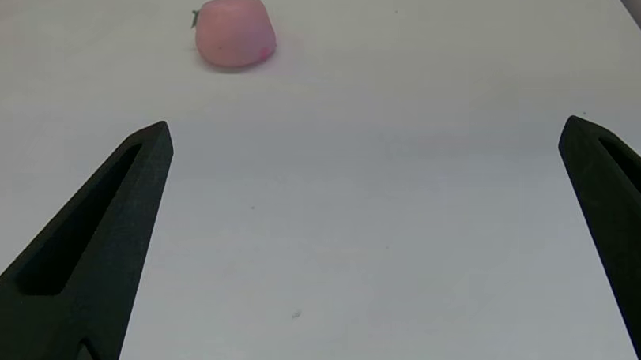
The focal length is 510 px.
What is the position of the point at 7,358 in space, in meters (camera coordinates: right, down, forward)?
(-0.040, 0.023, 0.066)

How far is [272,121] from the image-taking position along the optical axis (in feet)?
1.204

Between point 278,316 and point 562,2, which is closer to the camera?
point 278,316

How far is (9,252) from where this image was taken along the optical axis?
0.290 m

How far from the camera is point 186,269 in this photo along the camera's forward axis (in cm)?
28.5

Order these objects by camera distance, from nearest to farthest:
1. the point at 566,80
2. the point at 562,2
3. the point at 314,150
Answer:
the point at 314,150 < the point at 566,80 < the point at 562,2

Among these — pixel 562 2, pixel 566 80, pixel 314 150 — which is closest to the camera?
pixel 314 150

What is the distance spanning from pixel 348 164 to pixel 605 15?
322mm

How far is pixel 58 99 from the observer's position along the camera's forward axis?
380 mm

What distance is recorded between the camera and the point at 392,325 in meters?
0.266

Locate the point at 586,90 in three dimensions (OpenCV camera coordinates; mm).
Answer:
(210, -71, 400)

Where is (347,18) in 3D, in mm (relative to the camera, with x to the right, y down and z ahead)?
(25, -149, 464)

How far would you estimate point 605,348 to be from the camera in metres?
0.259

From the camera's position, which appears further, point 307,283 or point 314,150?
point 314,150

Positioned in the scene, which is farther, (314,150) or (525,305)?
(314,150)

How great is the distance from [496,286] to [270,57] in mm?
254

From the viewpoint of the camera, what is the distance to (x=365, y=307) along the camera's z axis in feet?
0.892

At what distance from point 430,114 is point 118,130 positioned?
225mm

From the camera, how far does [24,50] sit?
16.61 inches

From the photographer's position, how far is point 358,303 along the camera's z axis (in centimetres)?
27.3

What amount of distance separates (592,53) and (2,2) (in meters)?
0.542

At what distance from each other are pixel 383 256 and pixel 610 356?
122 millimetres

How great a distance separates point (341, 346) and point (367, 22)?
306 millimetres
